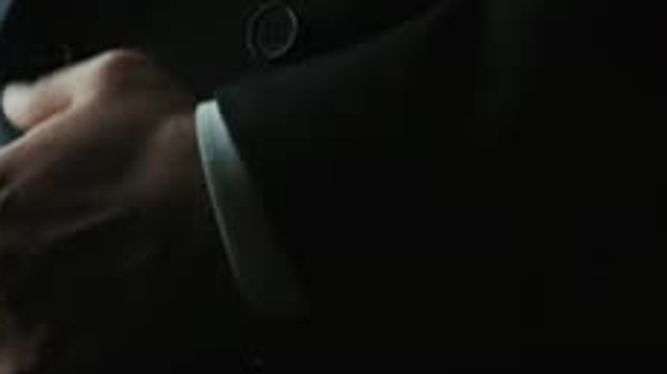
Q1. Please report the distance between the lens and the surface at (x=566, y=118).
A1. 34.8 inches

Q2. What's the depth to the white dress shirt cuff @ (x=244, y=223)?
A2. 35.2 inches

Q3. depth from camera for the surface at (x=138, y=317)
A3. 35.6 inches

Q4. Please report the distance between the lens and the surface at (x=372, y=223).
A4. 35.1 inches

Q5. Could you work out the distance between the white dress shirt cuff @ (x=244, y=223) and the surface at (x=566, y=118)?
A5. 4.5 inches

